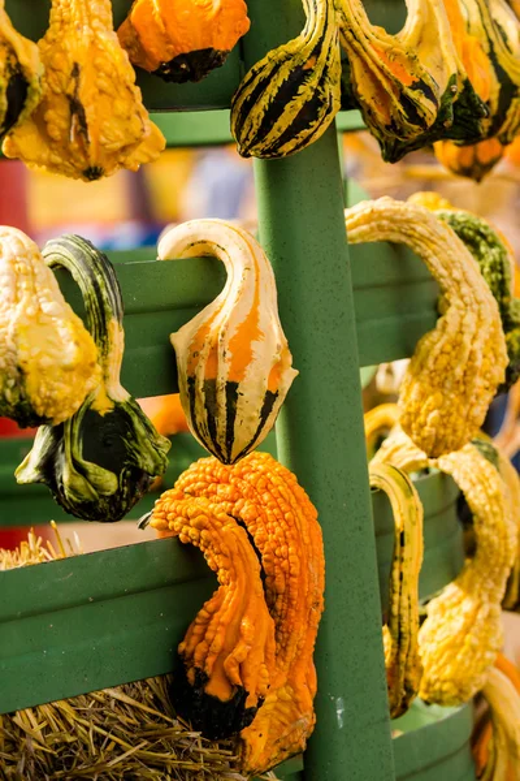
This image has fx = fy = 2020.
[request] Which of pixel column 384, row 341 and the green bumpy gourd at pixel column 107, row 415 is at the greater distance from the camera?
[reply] Pixel column 384, row 341
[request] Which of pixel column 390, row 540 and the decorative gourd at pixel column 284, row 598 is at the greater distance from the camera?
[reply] Pixel column 390, row 540
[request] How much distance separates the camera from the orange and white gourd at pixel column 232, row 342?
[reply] 1.353 m
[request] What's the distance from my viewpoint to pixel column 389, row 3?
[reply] 1.522 m
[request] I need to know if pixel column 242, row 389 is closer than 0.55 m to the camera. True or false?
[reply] False
